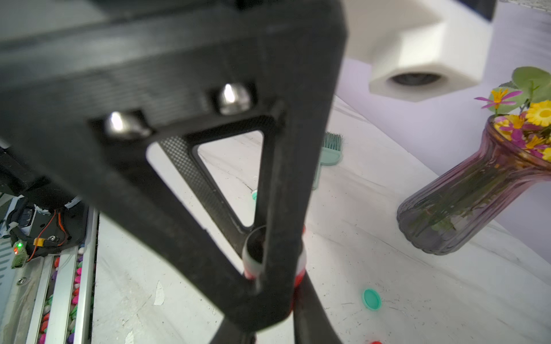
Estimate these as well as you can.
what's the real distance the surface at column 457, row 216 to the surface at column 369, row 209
About 5.4 inches
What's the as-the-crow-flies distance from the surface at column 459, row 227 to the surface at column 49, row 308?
About 23.4 inches
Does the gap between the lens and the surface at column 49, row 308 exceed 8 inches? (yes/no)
Yes
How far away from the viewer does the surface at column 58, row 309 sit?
About 10.3 inches
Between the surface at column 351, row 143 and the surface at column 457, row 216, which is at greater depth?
The surface at column 351, row 143
